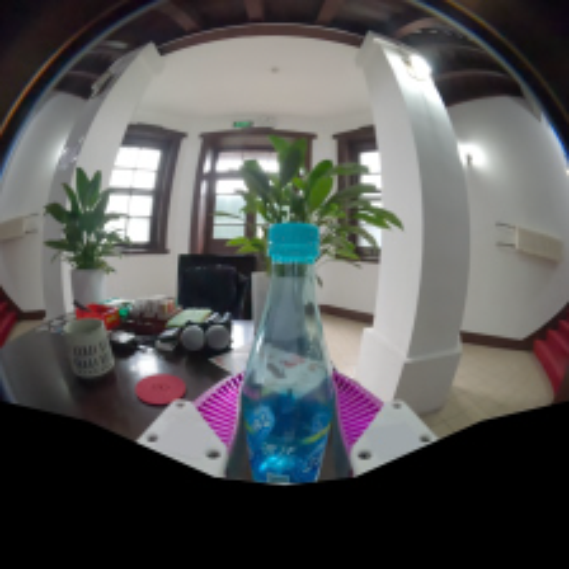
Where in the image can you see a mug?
[92, 346]

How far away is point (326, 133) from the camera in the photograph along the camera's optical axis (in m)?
3.05

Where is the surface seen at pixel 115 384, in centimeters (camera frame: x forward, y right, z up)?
(25.3, -28.4, -16.9)

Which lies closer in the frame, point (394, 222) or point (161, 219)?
point (394, 222)

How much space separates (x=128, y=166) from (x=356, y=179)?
12.274 ft

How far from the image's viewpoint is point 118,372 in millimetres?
291

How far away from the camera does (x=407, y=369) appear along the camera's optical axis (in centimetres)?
95.7

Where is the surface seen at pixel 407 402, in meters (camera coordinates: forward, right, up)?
(0.995, 0.702, -0.688)

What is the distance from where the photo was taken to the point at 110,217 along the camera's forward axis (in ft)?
2.11

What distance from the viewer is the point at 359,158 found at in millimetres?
3071

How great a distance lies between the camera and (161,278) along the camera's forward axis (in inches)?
128.57

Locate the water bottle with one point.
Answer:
(288, 356)

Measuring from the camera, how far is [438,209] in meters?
0.87

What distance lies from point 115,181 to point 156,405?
3740 millimetres

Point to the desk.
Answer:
[64,377]

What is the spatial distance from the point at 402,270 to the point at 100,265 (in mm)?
1369

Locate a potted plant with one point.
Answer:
(87,242)

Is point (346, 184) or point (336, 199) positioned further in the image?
point (346, 184)

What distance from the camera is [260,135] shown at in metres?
3.01

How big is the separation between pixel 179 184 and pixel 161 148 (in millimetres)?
849

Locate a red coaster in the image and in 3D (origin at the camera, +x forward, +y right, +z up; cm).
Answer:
[161, 392], at (27.1, -19.2, -16.8)

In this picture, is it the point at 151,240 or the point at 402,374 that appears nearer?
the point at 402,374
